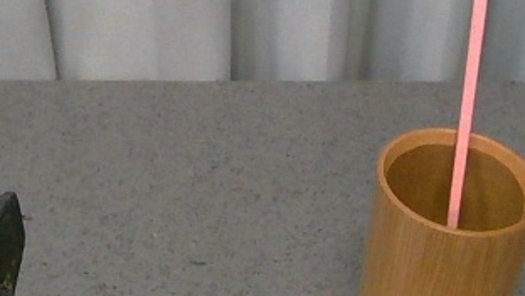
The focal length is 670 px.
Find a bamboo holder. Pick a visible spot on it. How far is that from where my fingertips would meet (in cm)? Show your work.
Where the fingertips would meet: at (283, 210), depth ≈ 10.0 cm
Bamboo holder: at (438, 283), depth ≈ 32.4 cm
Ahead = object depth − fingertip depth = 32.4 − 10.0 = 22.4 cm
Right of the fingertips ≈ 9.3 cm
Down from the fingertips ≈ 8.6 cm
Total distance = √(ahead² + right² + down²) = √(22.4² + 9.3² + 8.6²) = 25.7 cm
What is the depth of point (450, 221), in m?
0.361
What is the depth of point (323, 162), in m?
0.548
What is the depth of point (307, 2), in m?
0.622
